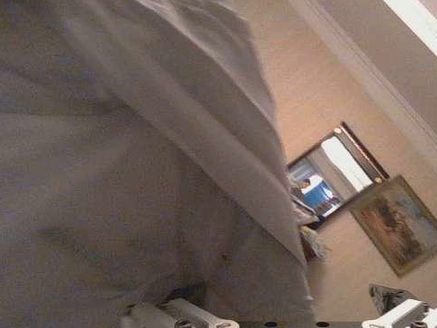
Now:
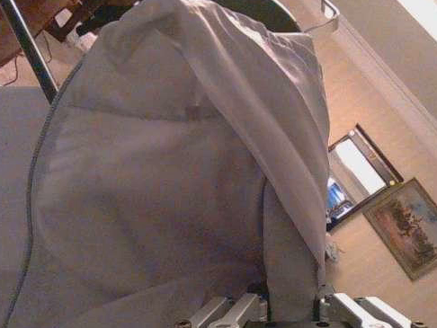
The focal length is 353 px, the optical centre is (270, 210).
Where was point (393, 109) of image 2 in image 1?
[379, 106]
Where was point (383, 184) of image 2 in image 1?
[369, 181]
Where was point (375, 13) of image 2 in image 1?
[359, 10]
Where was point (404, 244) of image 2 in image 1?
[390, 241]
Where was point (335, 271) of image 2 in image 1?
[322, 270]
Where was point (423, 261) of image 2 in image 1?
[410, 258]
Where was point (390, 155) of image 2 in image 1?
[376, 152]
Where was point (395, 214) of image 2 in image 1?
[381, 211]
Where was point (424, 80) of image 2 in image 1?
[409, 77]
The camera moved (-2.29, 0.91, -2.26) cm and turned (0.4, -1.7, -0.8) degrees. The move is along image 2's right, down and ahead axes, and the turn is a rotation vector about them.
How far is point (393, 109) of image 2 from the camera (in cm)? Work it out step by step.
Match in image 1: (379, 106)
Lens distortion: small
Without the rotation = (379, 106) rotated by (-0.4, 1.7, 0.8) degrees = (392, 109)
Disparity in x = 392 − 393 = -1 px, too small to triangulate
Depth ≈ 368.3 cm
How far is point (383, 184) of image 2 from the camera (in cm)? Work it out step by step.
Match in image 1: (369, 181)
Lens distortion: small
Without the rotation = (369, 181) rotated by (-0.4, 1.7, 0.8) degrees = (381, 185)
Disparity in x = 381 − 383 = -2 px, too small to triangulate
Depth ≈ 355.4 cm
